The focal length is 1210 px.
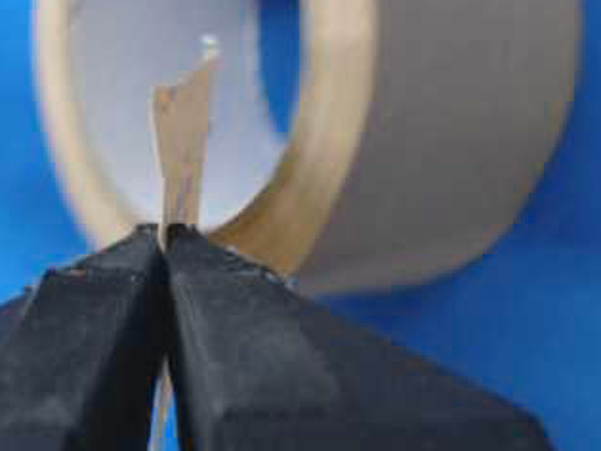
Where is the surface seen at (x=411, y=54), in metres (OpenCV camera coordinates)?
(0.016, -0.026, 0.185)

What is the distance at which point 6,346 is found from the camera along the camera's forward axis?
0.300 feet

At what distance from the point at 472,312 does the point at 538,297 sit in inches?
0.63

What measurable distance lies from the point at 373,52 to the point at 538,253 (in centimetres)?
5.8

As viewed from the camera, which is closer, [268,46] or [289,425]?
[289,425]

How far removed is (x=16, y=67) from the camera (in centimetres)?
36.3

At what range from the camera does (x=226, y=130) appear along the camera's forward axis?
261 millimetres

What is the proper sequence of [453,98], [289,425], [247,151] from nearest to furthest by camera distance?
[289,425] < [453,98] < [247,151]

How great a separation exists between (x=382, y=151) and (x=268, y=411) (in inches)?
4.49

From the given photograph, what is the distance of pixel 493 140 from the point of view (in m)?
0.205

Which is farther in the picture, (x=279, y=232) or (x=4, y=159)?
(x=4, y=159)

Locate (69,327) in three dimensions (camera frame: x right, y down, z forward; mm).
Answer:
(-19, 8, 97)

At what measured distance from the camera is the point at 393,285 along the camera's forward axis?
237 mm

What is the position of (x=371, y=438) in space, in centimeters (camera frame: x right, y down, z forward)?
(0.4, 1.3, 7.5)

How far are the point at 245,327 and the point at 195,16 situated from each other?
17.2 centimetres

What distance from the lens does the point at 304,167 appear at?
193 mm

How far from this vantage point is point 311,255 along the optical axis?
0.642ft

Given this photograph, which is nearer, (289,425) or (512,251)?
(289,425)

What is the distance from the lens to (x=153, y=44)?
0.843 ft

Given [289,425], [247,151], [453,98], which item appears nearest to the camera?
[289,425]

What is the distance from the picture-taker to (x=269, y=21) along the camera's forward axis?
0.884ft

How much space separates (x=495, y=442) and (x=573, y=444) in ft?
0.484
